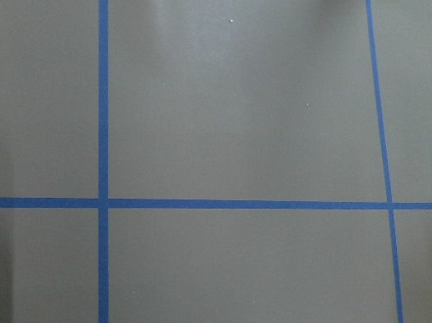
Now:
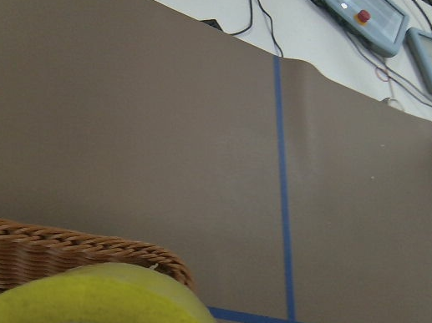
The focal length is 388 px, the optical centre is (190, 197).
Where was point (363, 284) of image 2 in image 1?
[198, 148]
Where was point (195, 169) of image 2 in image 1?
out of view
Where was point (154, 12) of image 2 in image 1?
out of view
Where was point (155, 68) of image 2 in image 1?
out of view
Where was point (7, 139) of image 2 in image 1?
out of view
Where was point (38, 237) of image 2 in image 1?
out of view
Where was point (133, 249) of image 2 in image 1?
out of view
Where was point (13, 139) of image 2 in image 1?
out of view
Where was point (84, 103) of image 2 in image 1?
out of view
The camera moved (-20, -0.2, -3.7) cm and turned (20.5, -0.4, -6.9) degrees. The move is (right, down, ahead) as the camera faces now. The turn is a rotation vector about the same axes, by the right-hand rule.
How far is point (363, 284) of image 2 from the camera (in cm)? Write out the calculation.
Match in image 1: (198, 148)
Lens distortion: small
With the camera's turn undone = (198, 148) rotated by (-20.5, 0.4, 6.9) degrees = (198, 290)
Shift in x = 198 - 363 = -165 px
Pixels from centre = 198 - 190 = 8 px
Depth = (focal length · move right - pixels from centre · move ahead) / shift = (388 · (-20) - 8 · (-3.7)) / (-165) = (-7760 - (-29.6)) / (-165) = -7730.4 / (-165) = 46.9 cm
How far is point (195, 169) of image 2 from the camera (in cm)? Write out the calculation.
Match in image 1: out of view, so can't triangulate
Depth by eye ≈ 43.8 cm
